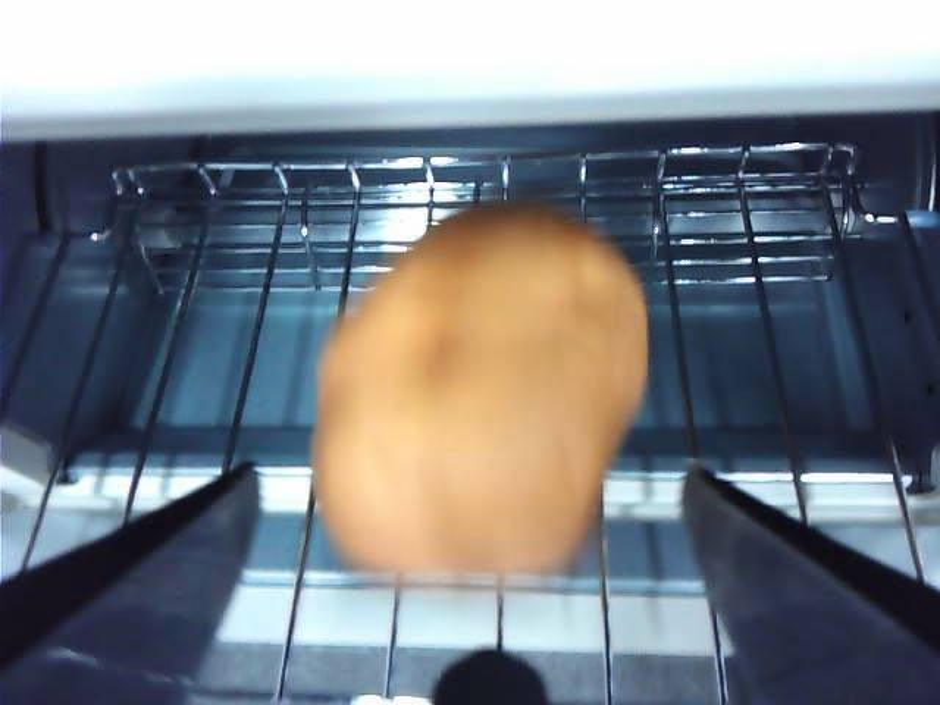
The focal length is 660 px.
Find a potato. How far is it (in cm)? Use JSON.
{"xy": [485, 378], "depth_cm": 11.4}
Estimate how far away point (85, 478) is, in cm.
20.3
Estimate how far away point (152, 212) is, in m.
0.241
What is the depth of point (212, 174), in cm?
25.6
